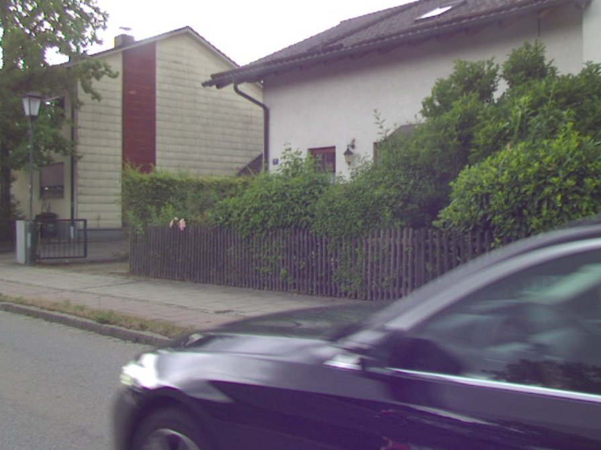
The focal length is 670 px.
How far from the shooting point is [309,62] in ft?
48.6

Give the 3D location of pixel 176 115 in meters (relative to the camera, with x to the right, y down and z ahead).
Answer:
(-5.12, -4.45, 27.83)

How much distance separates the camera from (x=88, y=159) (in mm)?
25213

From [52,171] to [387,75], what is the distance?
657 inches

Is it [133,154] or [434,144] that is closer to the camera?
[434,144]

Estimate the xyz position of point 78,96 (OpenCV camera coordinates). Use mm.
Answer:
(-8154, -4622, 24879)

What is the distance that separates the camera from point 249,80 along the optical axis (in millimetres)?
17304

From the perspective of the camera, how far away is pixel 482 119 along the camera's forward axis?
29.6 feet

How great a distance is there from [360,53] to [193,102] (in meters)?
15.4

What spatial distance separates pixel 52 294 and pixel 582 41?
10.2 meters

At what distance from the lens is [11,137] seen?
74.0 ft

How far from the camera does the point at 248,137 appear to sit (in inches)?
1203

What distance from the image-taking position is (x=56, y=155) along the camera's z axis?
2617cm

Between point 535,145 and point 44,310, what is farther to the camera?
point 44,310

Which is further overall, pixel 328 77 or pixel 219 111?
pixel 219 111

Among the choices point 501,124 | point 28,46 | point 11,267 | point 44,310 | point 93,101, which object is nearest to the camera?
point 501,124

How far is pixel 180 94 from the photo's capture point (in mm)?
27983

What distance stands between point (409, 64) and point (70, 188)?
15.7m

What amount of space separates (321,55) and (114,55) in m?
13.6

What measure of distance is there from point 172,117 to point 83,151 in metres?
4.18

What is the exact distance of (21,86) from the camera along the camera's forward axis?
78.2 ft

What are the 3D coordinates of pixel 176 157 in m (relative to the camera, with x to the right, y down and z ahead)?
(-5.10, -2.74, 27.86)

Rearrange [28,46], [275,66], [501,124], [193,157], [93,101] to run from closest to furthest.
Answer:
[501,124] < [275,66] < [28,46] < [93,101] < [193,157]
